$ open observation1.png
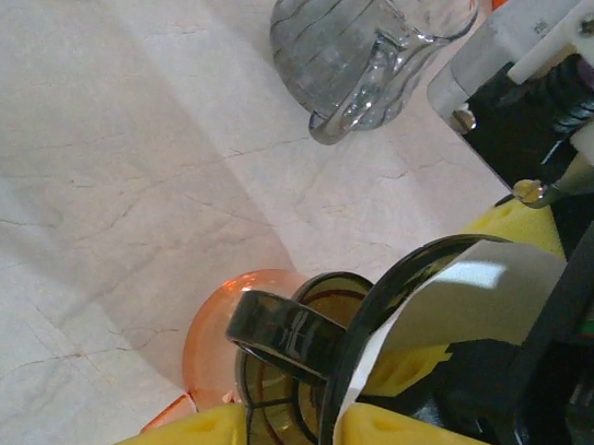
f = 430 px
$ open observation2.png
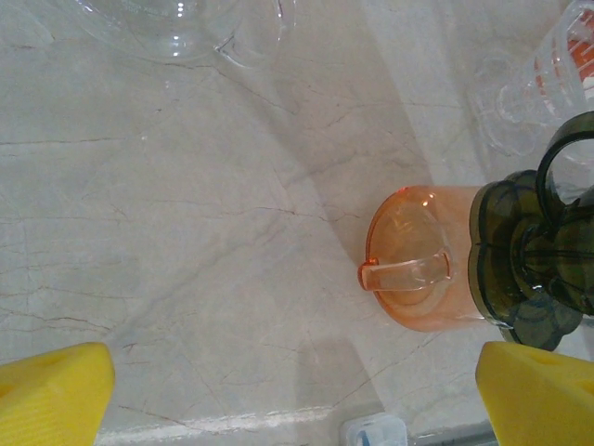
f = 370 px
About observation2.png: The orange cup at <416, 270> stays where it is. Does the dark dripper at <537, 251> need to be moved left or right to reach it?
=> Left.
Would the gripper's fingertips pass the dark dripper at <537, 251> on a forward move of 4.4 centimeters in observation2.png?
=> No.
